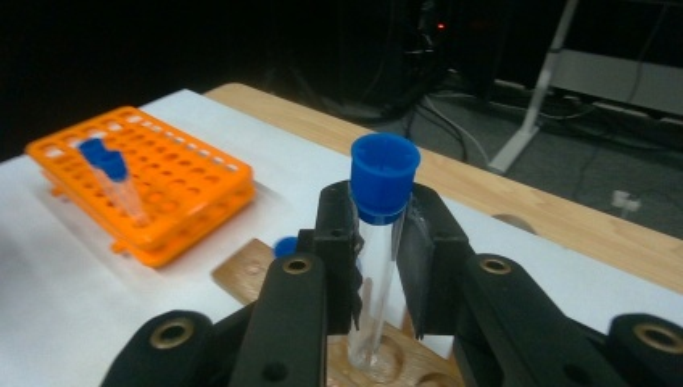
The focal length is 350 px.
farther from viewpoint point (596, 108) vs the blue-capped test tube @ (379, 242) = Point (596, 108)
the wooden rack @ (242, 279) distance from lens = 19.7 centimeters
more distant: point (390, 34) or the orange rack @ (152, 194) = Point (390, 34)
